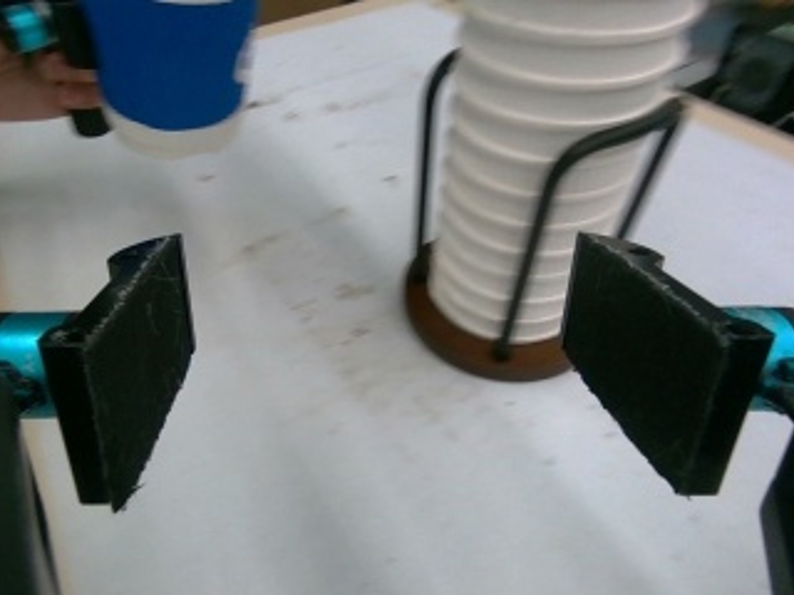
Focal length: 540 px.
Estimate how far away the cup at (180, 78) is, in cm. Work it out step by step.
Actual span ≈ 5.4 cm
Edge pixels: (100, 78), (246, 78)
Span in pixels = 246 - 100 = 146 px
Distance from the camera = focal length × actual span / span in pixels = 540 × 5.4 / 146 = 20.0 cm
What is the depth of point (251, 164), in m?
0.406
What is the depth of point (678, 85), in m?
1.496
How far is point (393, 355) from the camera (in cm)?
27.4
